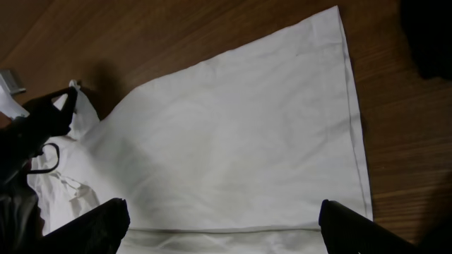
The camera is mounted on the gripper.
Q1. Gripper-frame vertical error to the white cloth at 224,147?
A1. Down: 8.8 cm

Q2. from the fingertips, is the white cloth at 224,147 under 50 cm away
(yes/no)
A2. Yes

